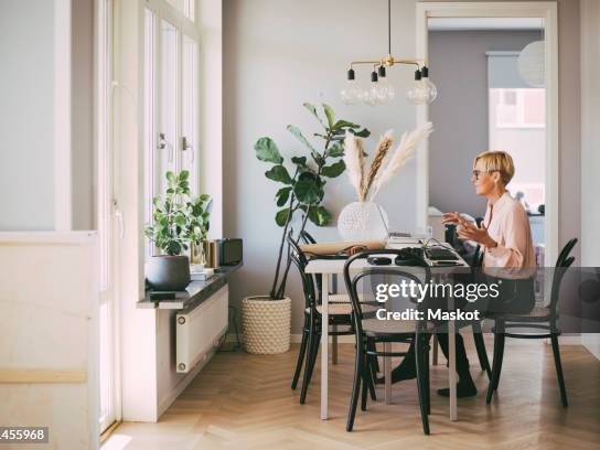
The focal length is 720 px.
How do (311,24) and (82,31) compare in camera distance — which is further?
(311,24)

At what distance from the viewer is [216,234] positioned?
215 inches

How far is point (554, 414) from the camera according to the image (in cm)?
383

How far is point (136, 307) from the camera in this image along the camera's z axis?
11.9 ft

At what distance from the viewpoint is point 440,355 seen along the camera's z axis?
5270mm

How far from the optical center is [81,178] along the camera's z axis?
313 centimetres

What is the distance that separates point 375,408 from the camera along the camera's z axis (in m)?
3.94

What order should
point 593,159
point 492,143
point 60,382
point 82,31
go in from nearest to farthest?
point 60,382 < point 82,31 < point 593,159 < point 492,143

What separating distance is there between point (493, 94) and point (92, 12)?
22.3 ft

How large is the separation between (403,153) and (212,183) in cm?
168

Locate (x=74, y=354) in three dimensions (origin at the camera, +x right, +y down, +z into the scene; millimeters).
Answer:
(-832, 478, 2657)

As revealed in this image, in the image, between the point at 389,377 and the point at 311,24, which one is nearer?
the point at 389,377

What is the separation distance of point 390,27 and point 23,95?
3496 millimetres

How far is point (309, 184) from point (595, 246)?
2134mm

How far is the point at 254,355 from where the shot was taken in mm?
5306

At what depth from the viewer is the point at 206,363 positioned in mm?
5053

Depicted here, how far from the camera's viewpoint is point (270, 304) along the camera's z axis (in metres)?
5.33

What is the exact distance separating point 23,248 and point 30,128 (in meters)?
0.50

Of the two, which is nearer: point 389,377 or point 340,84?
point 389,377

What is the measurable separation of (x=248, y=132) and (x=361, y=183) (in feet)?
5.38

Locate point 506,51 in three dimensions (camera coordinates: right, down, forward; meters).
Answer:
(2.55, -2.14, 8.85)

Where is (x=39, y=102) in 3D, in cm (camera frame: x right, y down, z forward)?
(-103, -48, 284)

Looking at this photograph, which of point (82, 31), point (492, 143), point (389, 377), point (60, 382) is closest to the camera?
point (60, 382)
